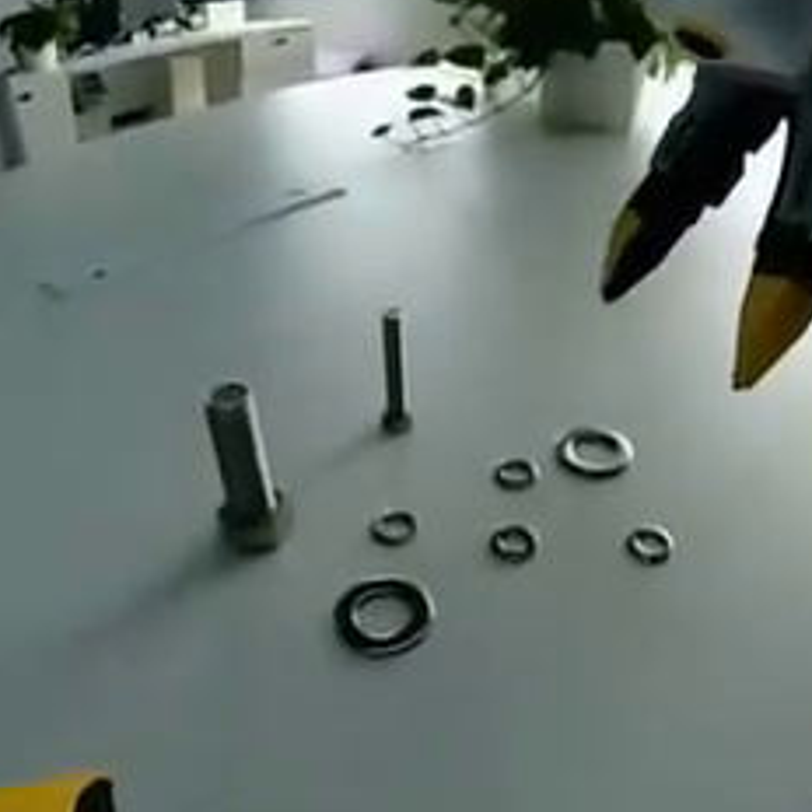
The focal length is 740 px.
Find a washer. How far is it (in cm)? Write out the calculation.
Pixel: (386, 589)
Edge pixels: (334, 616), (435, 616)
Apparent size = 435 - 334 = 101 px
Physical size: about 3.8 cm
Depth = focal length * physical size / apparent size = 740 * 3.8 / 101 = 27.8 cm
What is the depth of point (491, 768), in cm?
21.8
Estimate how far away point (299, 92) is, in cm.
117.4
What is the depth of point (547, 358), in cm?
41.7
